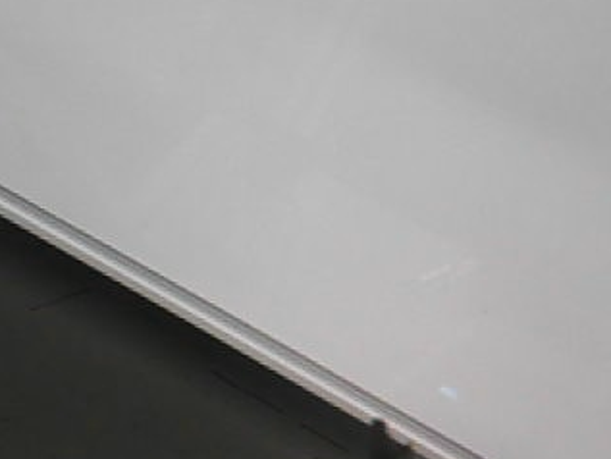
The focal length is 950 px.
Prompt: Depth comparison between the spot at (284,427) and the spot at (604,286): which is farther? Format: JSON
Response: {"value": "spot at (284,427)"}

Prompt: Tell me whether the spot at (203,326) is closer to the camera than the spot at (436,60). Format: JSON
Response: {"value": false}

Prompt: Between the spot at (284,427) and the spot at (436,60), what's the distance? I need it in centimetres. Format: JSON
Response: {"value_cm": 85.4}

